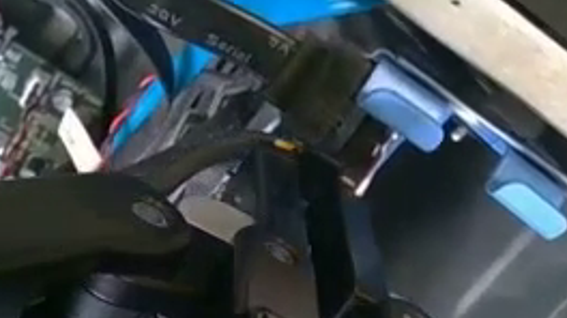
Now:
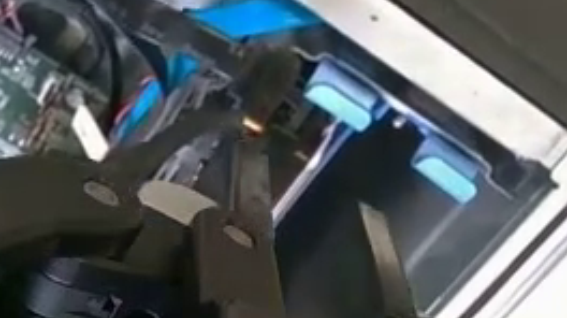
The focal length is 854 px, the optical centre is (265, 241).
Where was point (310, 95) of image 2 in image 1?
[365, 103]
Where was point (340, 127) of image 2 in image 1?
[400, 145]
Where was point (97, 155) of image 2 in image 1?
[88, 168]
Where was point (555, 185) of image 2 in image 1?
out of view
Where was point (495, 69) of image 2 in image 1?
out of view
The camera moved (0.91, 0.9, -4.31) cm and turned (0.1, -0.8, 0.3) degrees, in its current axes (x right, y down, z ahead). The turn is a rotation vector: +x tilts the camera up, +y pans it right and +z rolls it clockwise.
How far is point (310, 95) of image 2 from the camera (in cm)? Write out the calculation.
In image 1: (365, 103)
Lens distortion: small
With the camera's turn undone = (365, 103) rotated by (-0.1, 0.8, -0.3) degrees = (376, 104)
Disparity in x = 376 - 310 = 66 px
Pixels from centre = 376 - 265 = 111 px
Depth = (focal length * move right - pixels from centre * move ahead) / disparity = (854 * 0.91 - 111 * (-4.31)) / 66 = (777.14 - (-478.41)) / 66 = 1255.55 / 66 = 19.0 cm
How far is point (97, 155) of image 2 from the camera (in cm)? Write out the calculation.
In image 1: (88, 168)
Lens distortion: small
With the camera's turn undone = (88, 168) rotated by (-0.1, 0.8, -0.3) degrees = (100, 171)
Disparity in y = 171 - 155 = 16 px
Pixels from centre = 171 - 241 = -70 px
Depth = (focal length * move down - pixels from centre * move ahead) / disparity = (854 * 0.9 - (-70) * (-4.31)) / 16 = (768.6 - 301.7) / 16 = 466.9 / 16 = 29.2 cm
